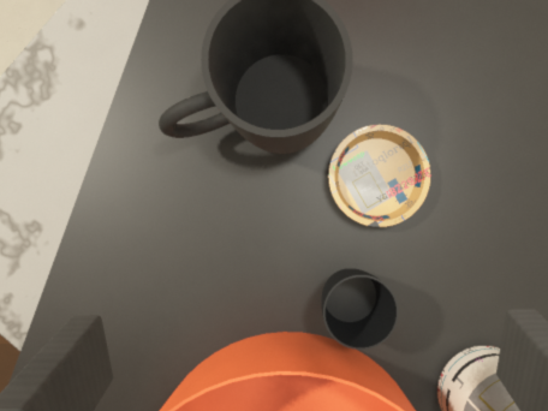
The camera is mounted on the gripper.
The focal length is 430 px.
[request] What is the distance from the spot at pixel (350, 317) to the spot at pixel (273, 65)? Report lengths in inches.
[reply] 8.2
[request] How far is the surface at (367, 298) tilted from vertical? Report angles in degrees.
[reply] 90
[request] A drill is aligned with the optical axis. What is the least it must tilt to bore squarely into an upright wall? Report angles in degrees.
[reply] 87
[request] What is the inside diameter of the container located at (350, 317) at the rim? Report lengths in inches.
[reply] 1.9
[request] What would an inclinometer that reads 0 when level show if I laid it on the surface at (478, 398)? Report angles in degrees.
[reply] 90
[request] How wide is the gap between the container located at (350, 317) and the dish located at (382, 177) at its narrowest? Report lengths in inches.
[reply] 1.4
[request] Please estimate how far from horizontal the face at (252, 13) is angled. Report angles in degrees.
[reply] 89
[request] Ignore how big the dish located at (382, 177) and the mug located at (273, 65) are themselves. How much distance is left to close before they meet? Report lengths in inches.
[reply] 0.6
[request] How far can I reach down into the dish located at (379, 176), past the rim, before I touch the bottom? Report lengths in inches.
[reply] 0.5
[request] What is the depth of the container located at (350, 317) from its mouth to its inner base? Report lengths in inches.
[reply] 2.3
